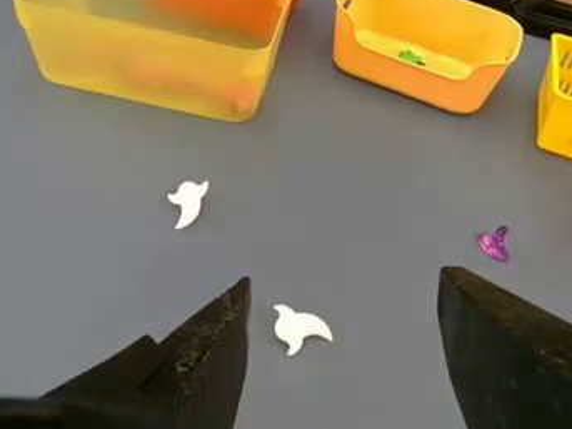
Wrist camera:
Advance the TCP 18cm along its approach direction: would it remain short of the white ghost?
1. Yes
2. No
2
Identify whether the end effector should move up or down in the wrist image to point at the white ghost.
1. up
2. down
2
